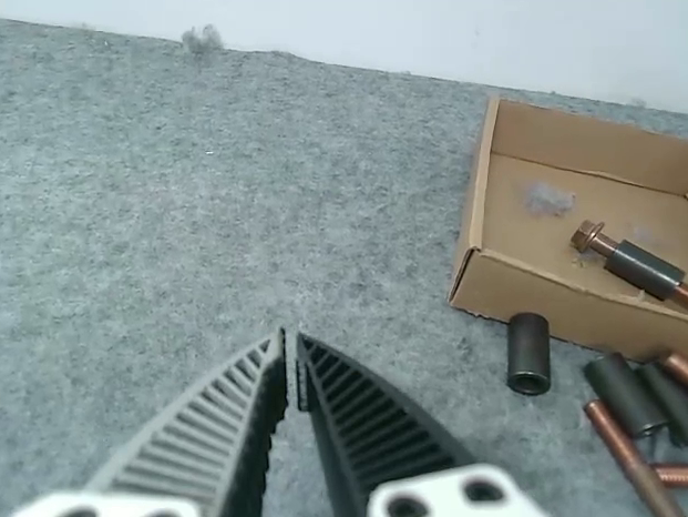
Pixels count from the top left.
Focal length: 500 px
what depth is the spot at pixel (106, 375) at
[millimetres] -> 195 millimetres.
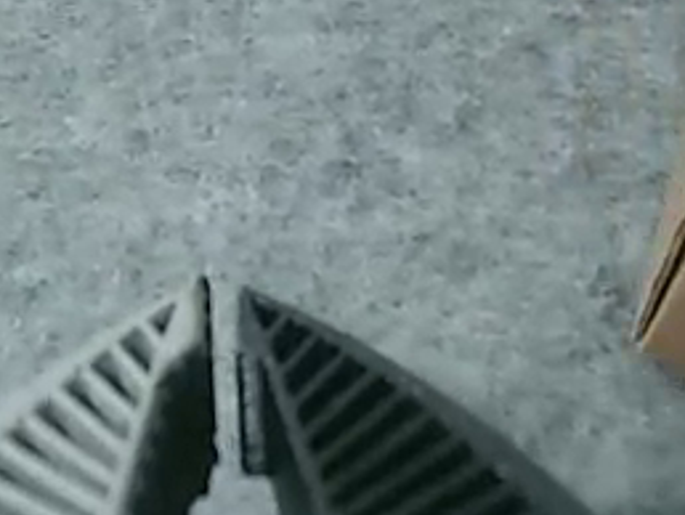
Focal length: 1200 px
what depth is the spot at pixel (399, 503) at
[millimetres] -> 98 millimetres.
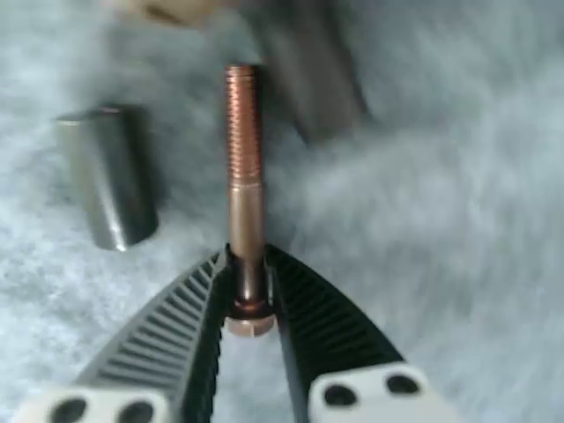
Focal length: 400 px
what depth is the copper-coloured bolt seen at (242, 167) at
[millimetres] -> 101 millimetres.
